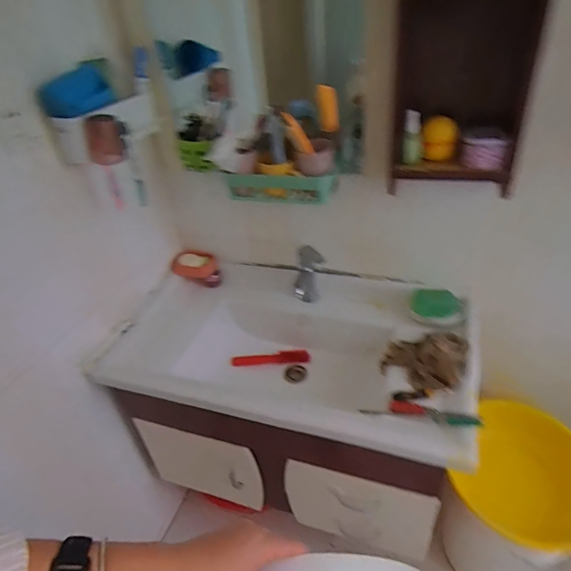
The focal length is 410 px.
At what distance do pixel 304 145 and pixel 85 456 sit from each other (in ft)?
3.045

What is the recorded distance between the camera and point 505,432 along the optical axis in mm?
1050

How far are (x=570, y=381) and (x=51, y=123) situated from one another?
133.9 cm

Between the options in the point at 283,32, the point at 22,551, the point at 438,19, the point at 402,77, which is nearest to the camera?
the point at 22,551

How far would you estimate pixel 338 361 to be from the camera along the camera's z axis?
1073 millimetres

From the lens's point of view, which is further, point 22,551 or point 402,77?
point 402,77

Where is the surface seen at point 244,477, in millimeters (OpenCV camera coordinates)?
(-115, 534, 1133)

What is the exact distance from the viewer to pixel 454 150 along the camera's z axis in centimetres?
79.0

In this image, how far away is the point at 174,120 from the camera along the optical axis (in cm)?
102.2

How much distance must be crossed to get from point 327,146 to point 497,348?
657mm

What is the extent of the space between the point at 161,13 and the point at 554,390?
55.39 inches

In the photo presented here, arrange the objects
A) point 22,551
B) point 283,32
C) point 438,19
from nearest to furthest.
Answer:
point 22,551, point 438,19, point 283,32

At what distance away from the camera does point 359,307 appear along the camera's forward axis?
1.049 m

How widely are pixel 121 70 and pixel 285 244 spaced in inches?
22.30

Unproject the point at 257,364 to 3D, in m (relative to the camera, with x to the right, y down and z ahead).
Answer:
(-0.075, 0.211, 1.085)

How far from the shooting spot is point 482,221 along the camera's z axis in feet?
3.096

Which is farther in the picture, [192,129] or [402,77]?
[192,129]

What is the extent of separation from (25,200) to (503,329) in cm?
109.7

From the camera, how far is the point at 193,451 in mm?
1146

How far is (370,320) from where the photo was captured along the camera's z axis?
41.08 inches

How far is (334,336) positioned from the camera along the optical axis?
1076 mm

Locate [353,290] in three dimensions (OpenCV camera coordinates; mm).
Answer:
(175, 13, 1050)

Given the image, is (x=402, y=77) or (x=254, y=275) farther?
(x=254, y=275)
